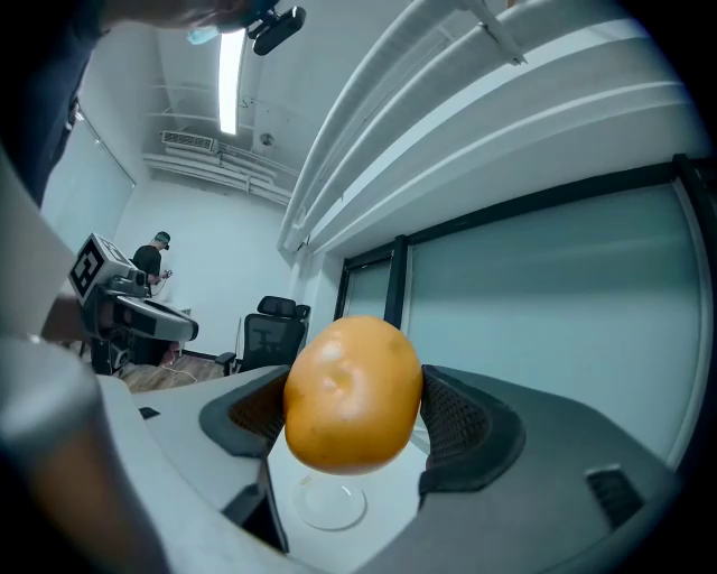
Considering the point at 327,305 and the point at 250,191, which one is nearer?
the point at 327,305

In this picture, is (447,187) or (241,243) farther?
(241,243)

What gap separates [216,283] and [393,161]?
9.265ft

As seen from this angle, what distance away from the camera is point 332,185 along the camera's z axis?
1111 mm

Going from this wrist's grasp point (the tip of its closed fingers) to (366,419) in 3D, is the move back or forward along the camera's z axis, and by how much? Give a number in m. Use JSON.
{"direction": "back", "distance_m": 0.056}

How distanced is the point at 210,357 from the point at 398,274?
2989 mm

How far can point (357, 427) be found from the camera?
49 millimetres

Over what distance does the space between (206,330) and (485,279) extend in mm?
3341

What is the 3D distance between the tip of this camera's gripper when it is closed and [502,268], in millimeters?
925

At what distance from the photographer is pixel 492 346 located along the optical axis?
641 mm

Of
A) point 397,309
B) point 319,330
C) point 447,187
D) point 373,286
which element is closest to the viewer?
point 447,187

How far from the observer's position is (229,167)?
189.0 centimetres

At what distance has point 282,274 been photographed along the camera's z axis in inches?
108.34

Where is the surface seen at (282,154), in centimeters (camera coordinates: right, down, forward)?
(-118.5, -207.3, 221.1)

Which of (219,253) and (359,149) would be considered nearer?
(359,149)

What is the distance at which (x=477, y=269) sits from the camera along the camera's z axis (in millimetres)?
791

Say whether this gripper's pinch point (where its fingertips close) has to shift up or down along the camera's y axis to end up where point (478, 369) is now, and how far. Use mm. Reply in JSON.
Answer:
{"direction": "down", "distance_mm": 368}

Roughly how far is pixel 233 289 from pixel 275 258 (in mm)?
847

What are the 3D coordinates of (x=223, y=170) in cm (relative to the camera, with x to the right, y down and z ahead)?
(-195.8, -164.9, 183.3)

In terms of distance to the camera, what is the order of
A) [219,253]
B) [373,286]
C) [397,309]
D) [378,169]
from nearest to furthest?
1. [378,169]
2. [397,309]
3. [373,286]
4. [219,253]

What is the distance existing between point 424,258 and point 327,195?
34.34 inches

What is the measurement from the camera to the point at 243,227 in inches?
96.02

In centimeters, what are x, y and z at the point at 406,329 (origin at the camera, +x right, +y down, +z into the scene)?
(34.8, 32.4, 114.1)

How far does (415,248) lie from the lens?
124.1 centimetres

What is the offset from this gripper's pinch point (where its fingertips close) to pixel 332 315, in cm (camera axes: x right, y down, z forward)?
(-28.4, 33.6, 187.5)

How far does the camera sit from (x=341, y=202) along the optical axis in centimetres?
146.9

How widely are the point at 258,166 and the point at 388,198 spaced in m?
2.368
